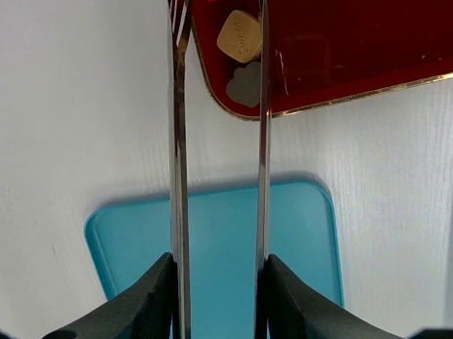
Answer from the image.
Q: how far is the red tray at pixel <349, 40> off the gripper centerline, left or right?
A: 7.5 centimetres to the right
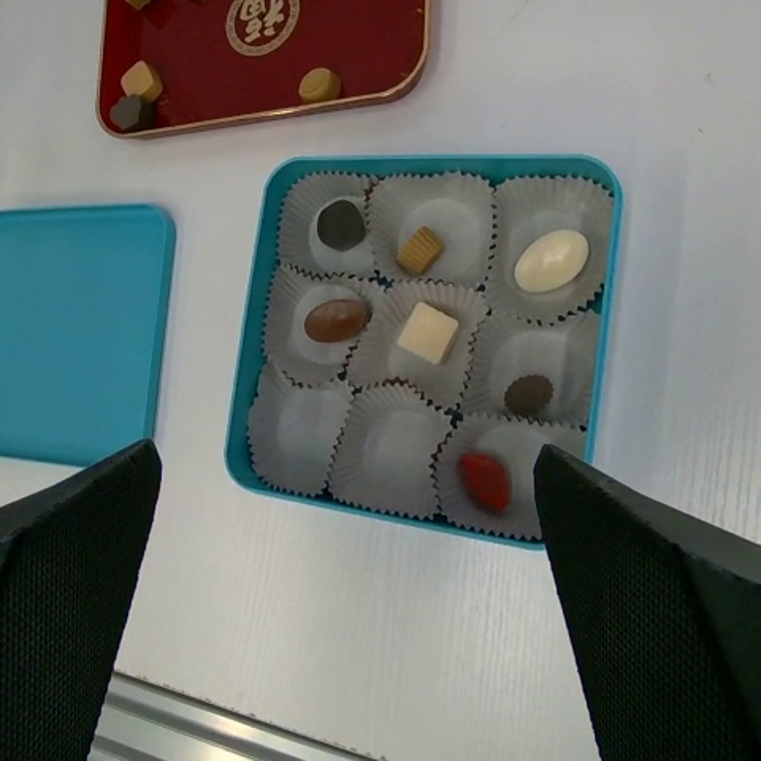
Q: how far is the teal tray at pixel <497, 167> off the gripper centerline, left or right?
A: 7.3 centimetres to the right
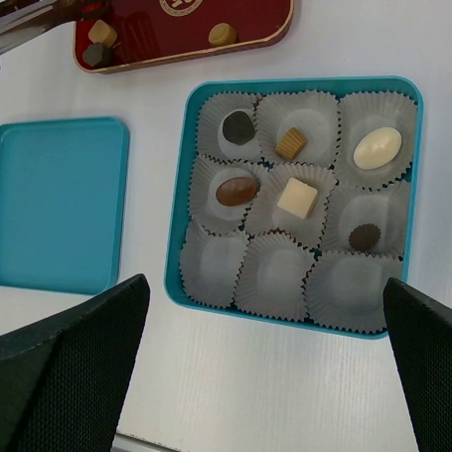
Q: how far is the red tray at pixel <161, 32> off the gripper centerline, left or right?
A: 11.2 centimetres to the left
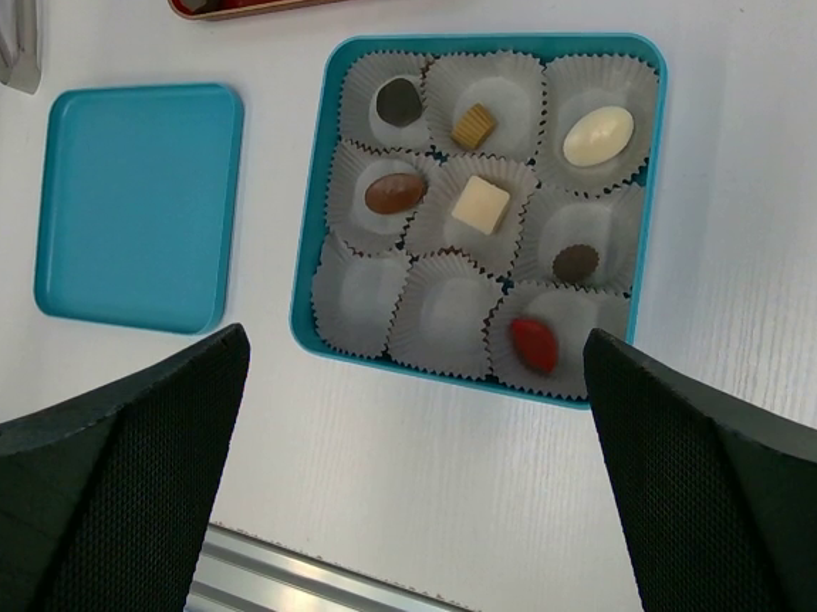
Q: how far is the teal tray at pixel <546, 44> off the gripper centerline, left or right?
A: 6.7 centimetres to the right
